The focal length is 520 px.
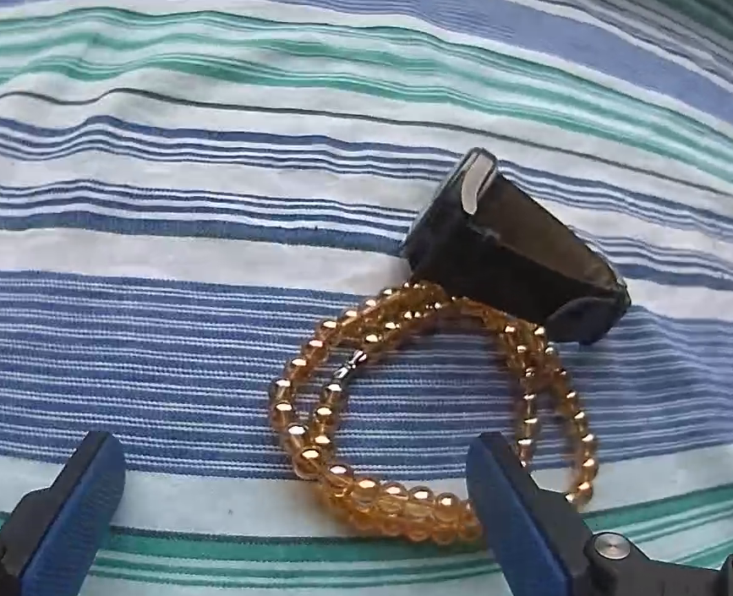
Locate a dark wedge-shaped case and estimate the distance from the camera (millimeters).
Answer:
[517,266], 130 millimeters

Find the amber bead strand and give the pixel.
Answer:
[426, 408]

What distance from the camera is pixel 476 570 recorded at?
0.118 m

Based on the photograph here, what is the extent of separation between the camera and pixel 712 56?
0.335 meters

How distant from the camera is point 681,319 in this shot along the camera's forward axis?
0.575 ft

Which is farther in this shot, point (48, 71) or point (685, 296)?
point (685, 296)

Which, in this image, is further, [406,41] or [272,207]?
[406,41]

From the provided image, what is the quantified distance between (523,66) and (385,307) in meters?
0.160

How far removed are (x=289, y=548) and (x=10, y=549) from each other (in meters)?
0.065

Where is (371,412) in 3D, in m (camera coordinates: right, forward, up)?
(0.002, 0.131, -0.029)

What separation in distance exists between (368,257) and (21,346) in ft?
0.330

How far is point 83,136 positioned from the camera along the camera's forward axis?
149 mm

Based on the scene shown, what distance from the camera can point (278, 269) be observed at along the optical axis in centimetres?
14.4

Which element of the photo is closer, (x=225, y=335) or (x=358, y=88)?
(x=225, y=335)

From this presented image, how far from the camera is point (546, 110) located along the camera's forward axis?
213mm

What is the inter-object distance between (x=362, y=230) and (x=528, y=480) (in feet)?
0.293

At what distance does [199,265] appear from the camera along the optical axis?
0.138m

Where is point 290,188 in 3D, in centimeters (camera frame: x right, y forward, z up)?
(-2.3, 15.8, 3.4)

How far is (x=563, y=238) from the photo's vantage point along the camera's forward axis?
0.456ft
